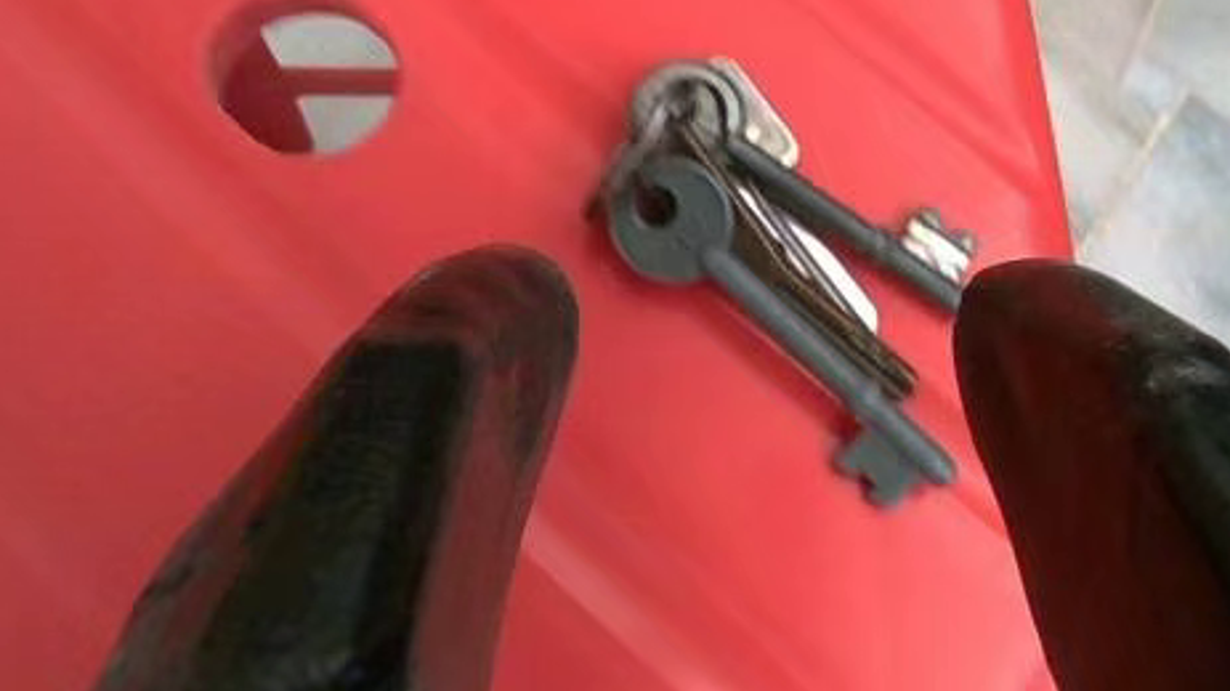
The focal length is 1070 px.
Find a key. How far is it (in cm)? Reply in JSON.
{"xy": [670, 216], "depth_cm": 17.0}
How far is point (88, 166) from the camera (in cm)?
17.5
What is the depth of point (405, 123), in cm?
18.4
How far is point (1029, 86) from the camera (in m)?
0.202
